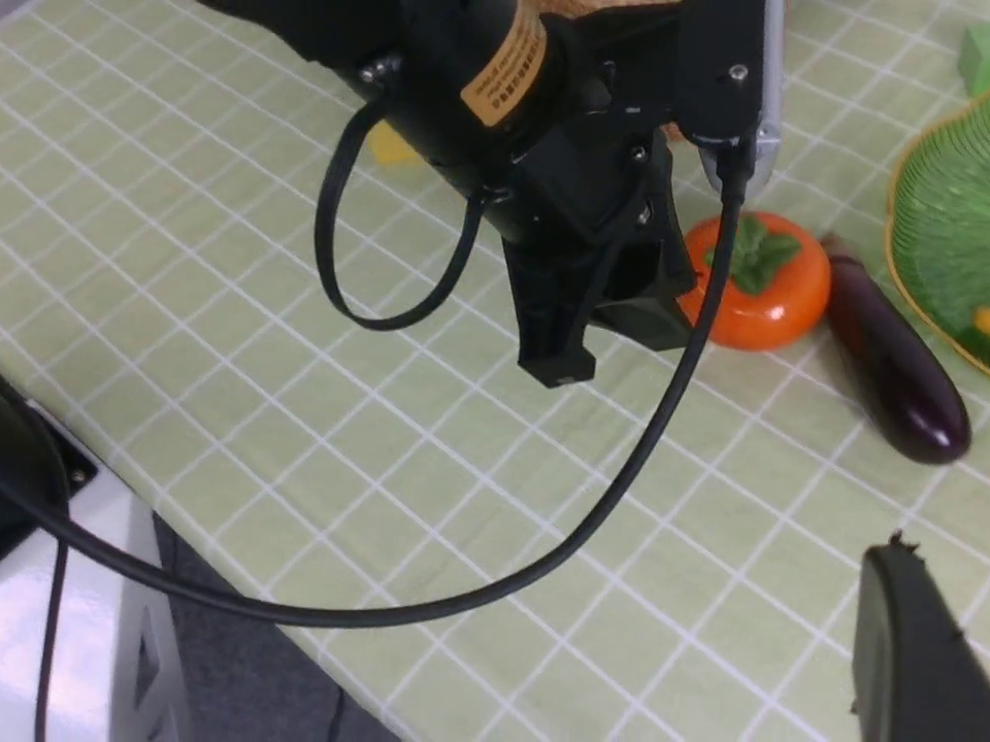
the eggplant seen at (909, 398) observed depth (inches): 18.5
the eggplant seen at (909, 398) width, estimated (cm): 4.0
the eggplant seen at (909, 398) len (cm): 12.0
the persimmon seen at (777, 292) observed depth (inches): 19.4
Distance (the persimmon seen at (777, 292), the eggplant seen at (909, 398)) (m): 0.086
